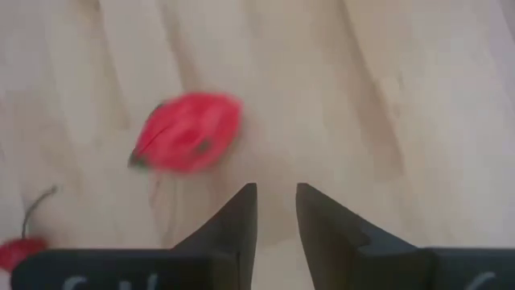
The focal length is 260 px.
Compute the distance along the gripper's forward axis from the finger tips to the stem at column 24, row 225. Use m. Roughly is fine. Estimated 0.07 m.
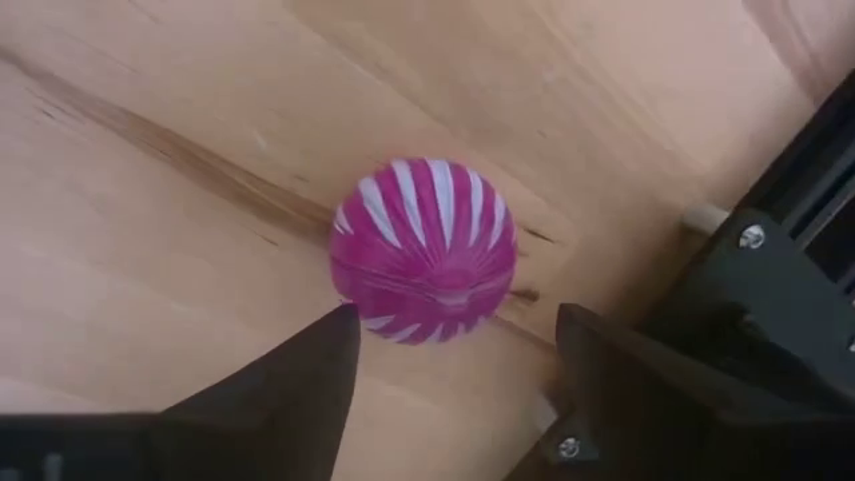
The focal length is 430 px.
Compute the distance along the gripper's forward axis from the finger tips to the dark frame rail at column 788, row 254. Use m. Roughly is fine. Estimated 0.06 m.
